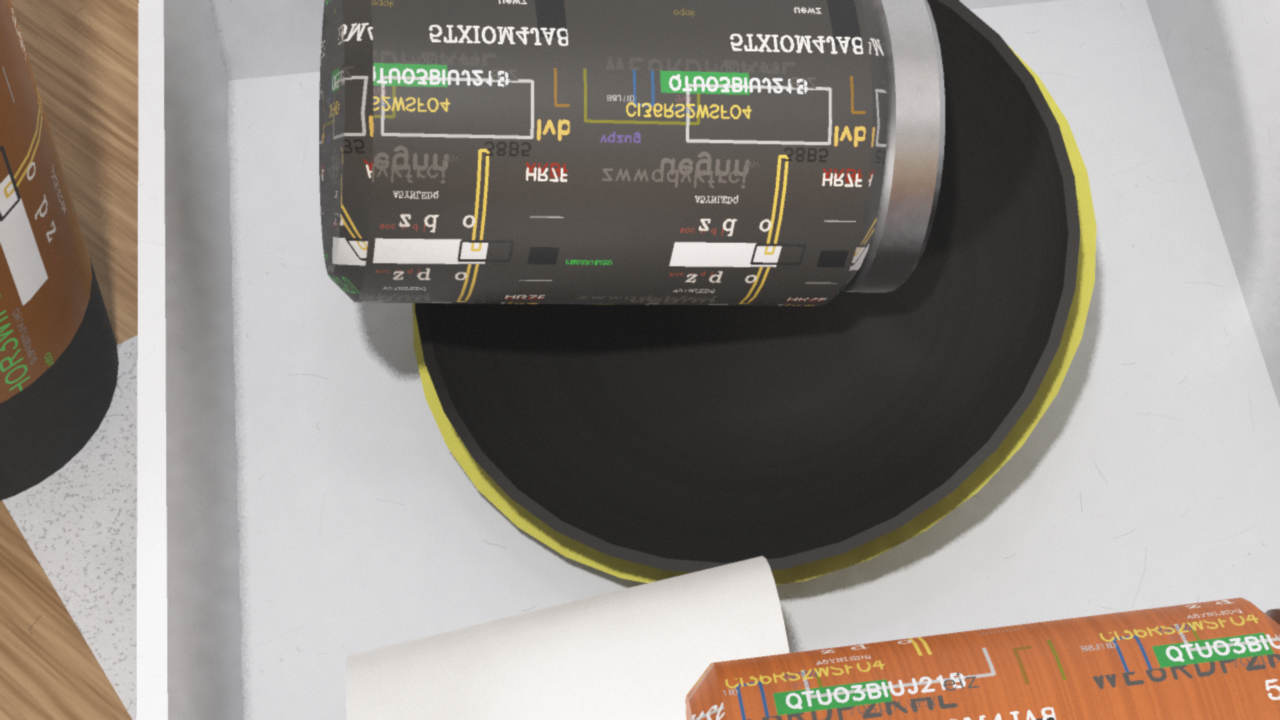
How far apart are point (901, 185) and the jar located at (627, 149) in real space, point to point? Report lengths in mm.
69 mm
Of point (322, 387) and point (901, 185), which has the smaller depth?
point (901, 185)
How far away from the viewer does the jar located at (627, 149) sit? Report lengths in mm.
580 mm
